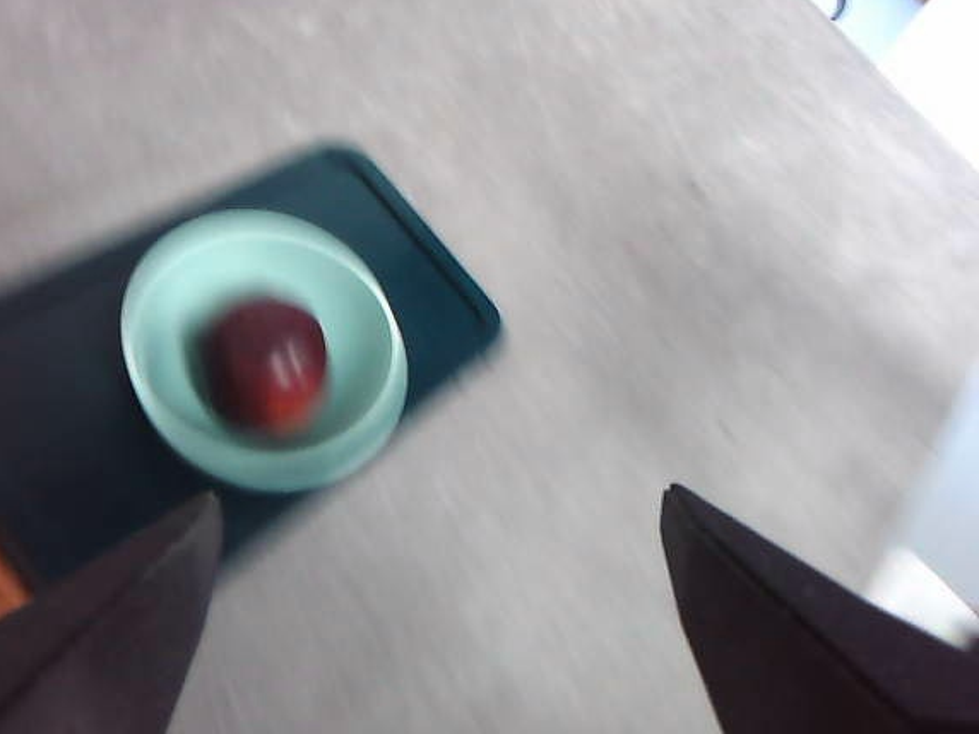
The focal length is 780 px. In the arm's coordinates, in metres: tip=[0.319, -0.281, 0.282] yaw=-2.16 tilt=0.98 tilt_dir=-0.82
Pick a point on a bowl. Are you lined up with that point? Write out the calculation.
Bowl: at (166, 377)
Spot straight below the gripper: (251, 719)
Error right in the image ~ -0.061 m
Error up in the image ~ 0.137 m
Image right, in the arm's axes = (cos(yaw), sin(yaw)) = (cos(-2.16), sin(-2.16)) = (-0.556, -0.831)
Image up, in the arm's axes = (-sin(yaw), cos(yaw)) = (0.831, -0.556)
Move = error right * image right + error up * image up = -0.061 * (-0.556, -0.831) + 0.137 * (0.831, -0.556) = (0.148, -0.025) m
Target = tip + move = (0.319, -0.281) + (0.148, -0.025) = (0.467, -0.306) m
Length of the move = sqrt(0.148**2 + (-0.025)**2) = 0.150 m
Lined up (within 0.02 m)? 0.150 >= 0.02, so no
